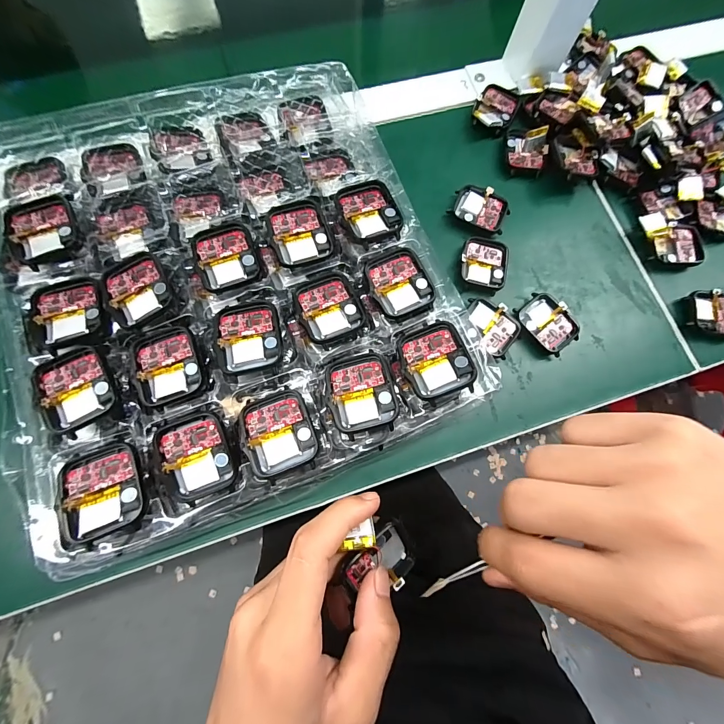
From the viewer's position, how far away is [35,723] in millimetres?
734

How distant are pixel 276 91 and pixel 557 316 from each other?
27.6cm

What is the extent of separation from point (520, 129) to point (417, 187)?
0.11 meters

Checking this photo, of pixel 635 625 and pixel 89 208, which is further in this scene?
pixel 89 208

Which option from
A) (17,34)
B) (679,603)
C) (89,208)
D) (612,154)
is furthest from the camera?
(17,34)

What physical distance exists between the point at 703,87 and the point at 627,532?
0.42 meters

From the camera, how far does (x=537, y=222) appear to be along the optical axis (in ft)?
0.95

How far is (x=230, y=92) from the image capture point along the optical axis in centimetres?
24.8

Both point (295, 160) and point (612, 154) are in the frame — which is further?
point (612, 154)

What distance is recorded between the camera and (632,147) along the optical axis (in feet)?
1.00

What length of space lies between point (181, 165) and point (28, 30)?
3.085 feet

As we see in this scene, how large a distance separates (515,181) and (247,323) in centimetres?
26.3

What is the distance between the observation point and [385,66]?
667 mm

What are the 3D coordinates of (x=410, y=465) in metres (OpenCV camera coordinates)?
(0.035, 0.075, 0.246)

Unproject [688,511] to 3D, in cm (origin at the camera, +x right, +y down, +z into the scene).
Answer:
(10.4, 4.8, 10.8)

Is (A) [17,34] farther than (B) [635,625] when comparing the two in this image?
Yes

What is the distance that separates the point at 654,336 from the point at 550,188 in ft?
0.50

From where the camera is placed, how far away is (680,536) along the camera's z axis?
10.5 centimetres

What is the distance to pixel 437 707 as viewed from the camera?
0.949ft

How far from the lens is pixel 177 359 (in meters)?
0.20

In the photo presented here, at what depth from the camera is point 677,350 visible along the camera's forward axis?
0.27m

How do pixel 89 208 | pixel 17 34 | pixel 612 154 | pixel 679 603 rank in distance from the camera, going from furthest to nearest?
pixel 17 34, pixel 612 154, pixel 89 208, pixel 679 603

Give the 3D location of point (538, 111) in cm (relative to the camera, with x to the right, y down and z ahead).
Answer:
(15.8, -22.4, 30.1)
